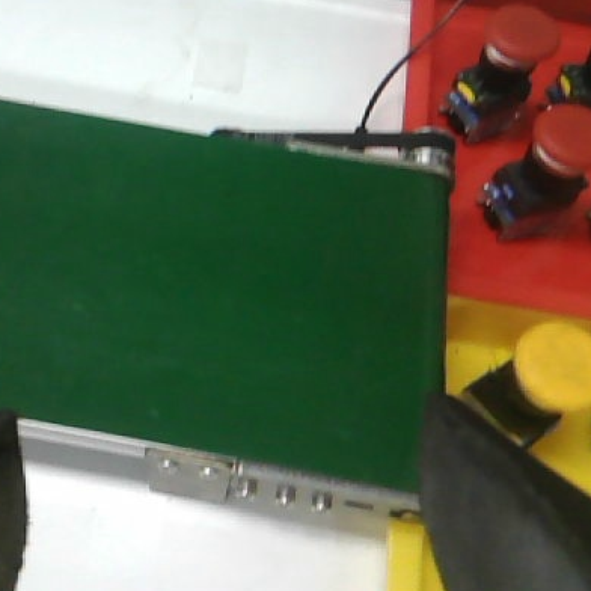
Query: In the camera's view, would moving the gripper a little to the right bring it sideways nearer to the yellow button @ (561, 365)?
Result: yes
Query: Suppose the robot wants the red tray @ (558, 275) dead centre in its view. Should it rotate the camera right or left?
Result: right
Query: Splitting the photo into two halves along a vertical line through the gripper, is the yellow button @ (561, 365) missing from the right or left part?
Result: left
